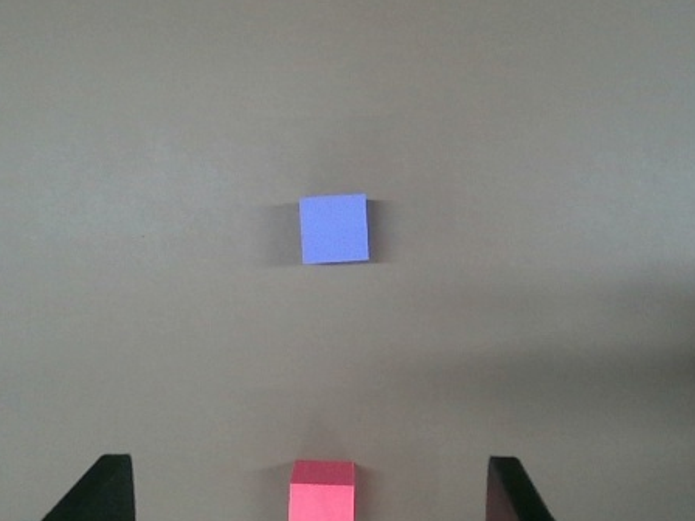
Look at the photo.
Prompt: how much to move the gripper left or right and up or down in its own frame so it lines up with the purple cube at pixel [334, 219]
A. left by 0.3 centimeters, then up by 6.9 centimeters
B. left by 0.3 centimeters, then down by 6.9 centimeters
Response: A

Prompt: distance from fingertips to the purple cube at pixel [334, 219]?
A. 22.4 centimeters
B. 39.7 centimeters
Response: B

